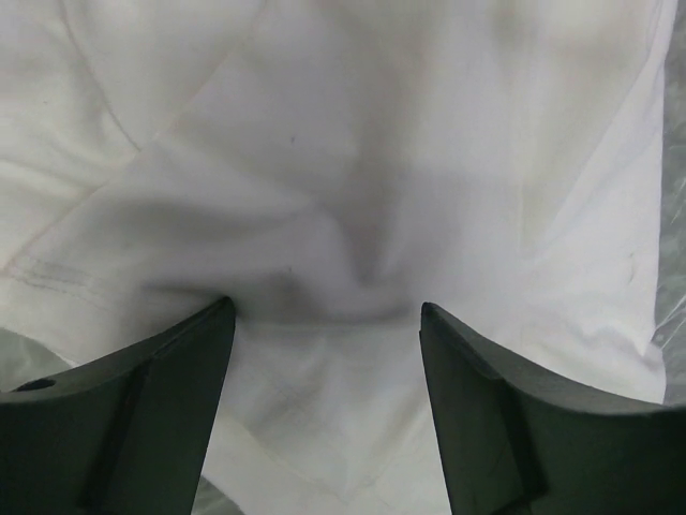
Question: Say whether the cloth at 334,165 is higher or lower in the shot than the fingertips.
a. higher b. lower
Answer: a.

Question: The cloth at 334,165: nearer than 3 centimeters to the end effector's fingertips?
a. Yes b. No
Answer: b.

